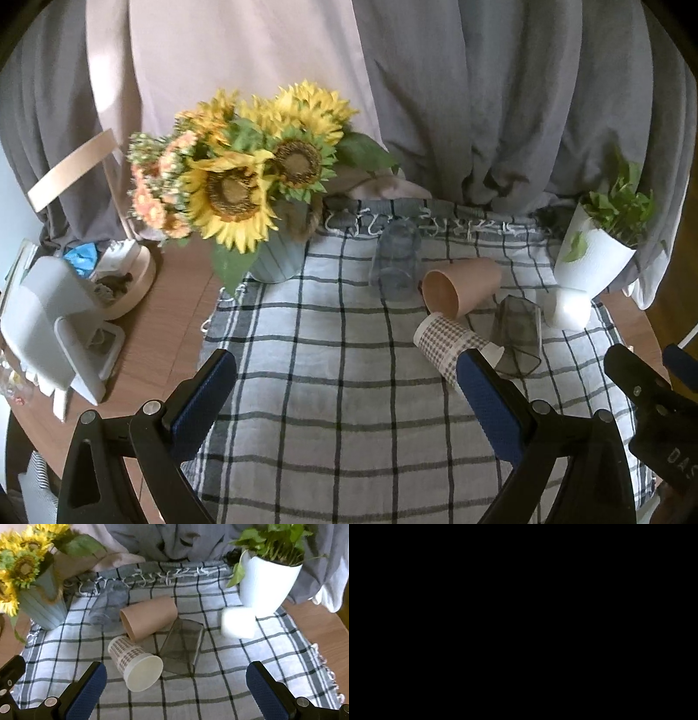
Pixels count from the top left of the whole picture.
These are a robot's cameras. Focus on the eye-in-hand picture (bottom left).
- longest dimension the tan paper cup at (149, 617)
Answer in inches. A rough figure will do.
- 5 inches
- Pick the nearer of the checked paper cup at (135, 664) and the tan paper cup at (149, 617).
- The checked paper cup
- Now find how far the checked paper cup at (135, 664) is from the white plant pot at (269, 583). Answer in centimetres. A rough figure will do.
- 30 centimetres
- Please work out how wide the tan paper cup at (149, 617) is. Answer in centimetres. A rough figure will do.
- 7 centimetres
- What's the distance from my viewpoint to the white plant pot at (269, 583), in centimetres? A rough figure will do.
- 34 centimetres
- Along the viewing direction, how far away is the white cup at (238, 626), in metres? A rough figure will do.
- 0.35 metres
